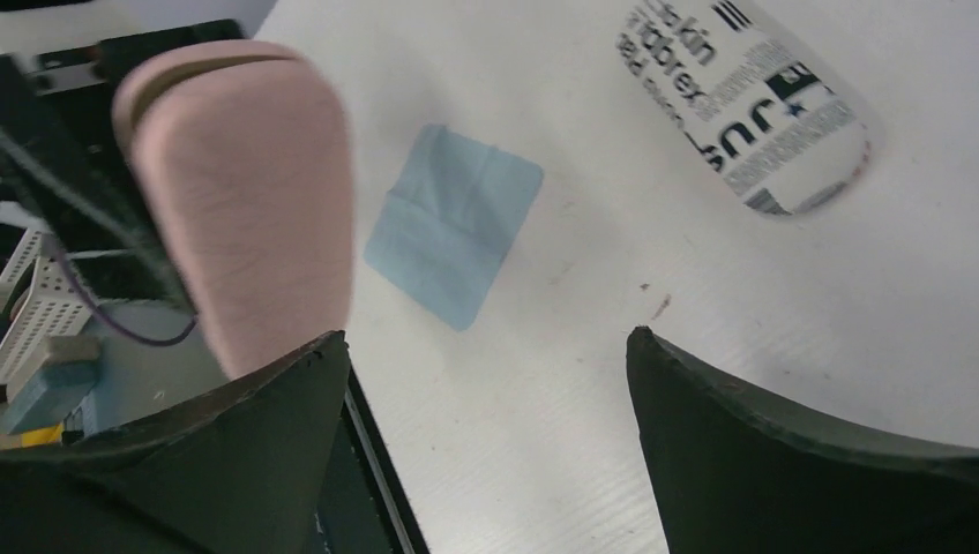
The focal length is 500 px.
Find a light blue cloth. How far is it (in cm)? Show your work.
Location: (463, 193)
Endpoints: (411, 297), (486, 146)
Apparent size = sqrt((486 - 411)^2 + (297 - 146)^2) = 169 px
Real size: about 13.4 cm
Depth = focal length * real size / apparent size = 500 * 13.4 / 169 = 39.6 cm
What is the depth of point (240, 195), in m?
0.15
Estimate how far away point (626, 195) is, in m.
0.32
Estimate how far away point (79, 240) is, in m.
0.20
